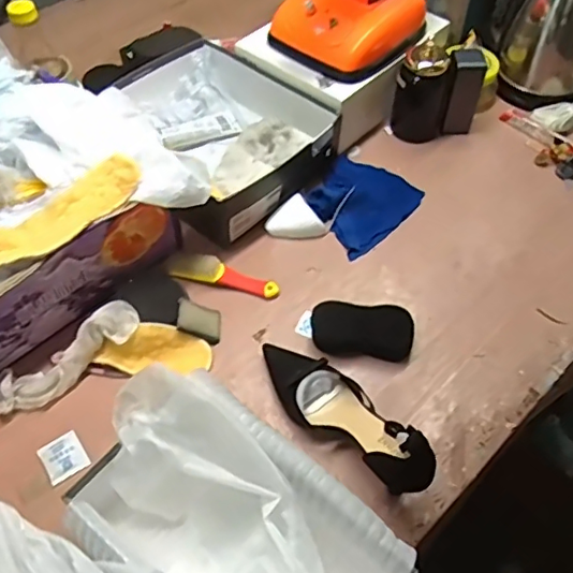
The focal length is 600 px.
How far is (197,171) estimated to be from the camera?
74.6 cm

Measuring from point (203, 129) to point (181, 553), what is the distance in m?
0.63

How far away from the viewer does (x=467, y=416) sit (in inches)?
27.83

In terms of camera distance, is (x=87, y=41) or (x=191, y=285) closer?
(x=191, y=285)

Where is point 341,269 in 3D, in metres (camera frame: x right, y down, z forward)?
(0.077, -0.023, 0.844)

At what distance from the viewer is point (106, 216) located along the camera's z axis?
27.97 inches

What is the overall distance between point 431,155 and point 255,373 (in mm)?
478

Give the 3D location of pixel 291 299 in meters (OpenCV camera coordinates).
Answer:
(0.006, 0.018, 0.808)

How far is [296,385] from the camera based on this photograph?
0.70m

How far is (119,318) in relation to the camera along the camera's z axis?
29.00 inches

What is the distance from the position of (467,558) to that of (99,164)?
1.03 metres

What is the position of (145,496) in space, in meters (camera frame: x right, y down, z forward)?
(-0.143, 0.213, 0.611)

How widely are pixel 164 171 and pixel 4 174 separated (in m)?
0.19

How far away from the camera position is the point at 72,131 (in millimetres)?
735

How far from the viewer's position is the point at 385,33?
37.02 inches

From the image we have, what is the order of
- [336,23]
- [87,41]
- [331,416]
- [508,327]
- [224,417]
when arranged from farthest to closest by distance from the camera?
[87,41] → [336,23] → [508,327] → [331,416] → [224,417]

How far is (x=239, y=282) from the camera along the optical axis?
0.81m

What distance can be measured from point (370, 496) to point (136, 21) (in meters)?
1.09

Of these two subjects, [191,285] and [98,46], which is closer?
[191,285]

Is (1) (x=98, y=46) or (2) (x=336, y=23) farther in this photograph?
(1) (x=98, y=46)

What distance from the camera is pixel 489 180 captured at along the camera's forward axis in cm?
94.6

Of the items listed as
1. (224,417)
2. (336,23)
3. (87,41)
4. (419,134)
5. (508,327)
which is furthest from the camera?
(87,41)

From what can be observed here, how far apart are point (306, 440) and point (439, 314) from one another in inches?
9.88
